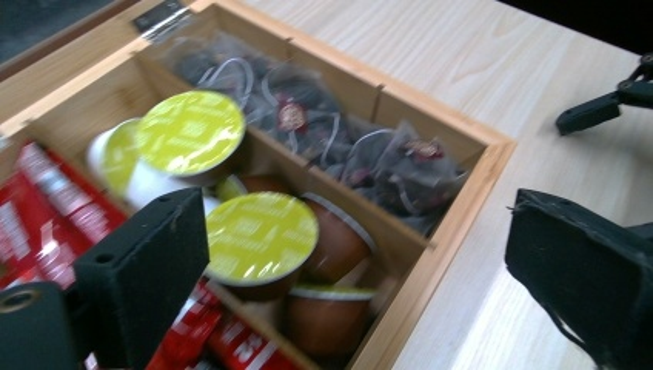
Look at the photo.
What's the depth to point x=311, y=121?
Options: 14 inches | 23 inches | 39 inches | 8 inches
8 inches
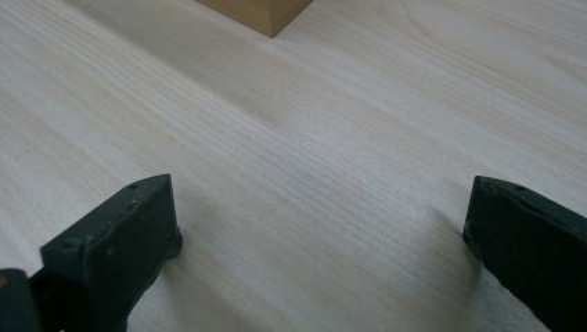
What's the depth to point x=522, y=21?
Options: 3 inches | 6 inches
6 inches
